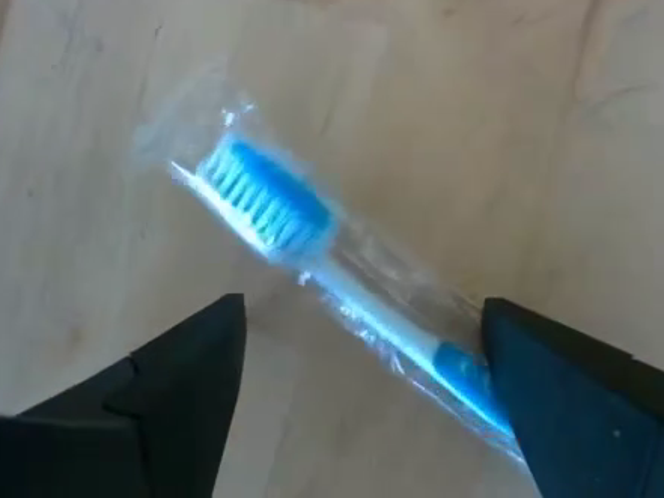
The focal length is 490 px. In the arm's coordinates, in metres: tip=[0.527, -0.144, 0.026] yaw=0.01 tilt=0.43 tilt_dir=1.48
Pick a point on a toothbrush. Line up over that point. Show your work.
Toothbrush: at (264, 199)
Going straight down, the gripper lands at: (363, 316)
Offset right in the picture ≈ -0.023 m
Offset up in the picture ≈ 0.026 m
Picture right, in the arm's axes = (cos(yaw), sin(yaw)) = (cos(0.01), sin(0.01)) = (1.000, 0.010)
Picture up, in the arm's axes = (-sin(yaw), cos(yaw)) = (-0.010, 1.000)
Move = offset right × picture right + offset up × picture up = -0.023 × (1.000, 0.010) + 0.026 × (-0.010, 1.000) = (-0.023, 0.026) m
Goal = tip + move = (0.527, -0.144) + (-0.023, 0.026) = (0.504, -0.118) m
Distance to move = √((-0.023)² + 0.026²) = 0.035 m
Lined up already (within 0.02 m)? 0.035 ≥ 0.02, so no
